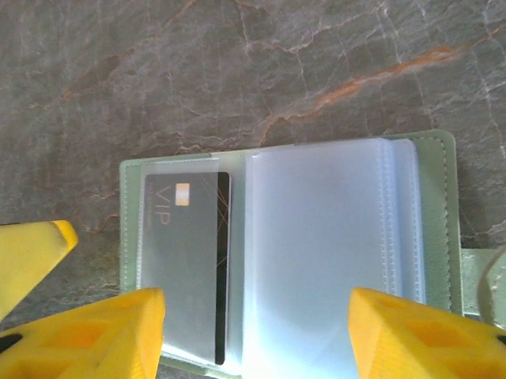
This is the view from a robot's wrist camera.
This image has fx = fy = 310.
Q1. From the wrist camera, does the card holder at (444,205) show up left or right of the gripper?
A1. right

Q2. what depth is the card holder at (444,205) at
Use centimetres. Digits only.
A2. 10.8

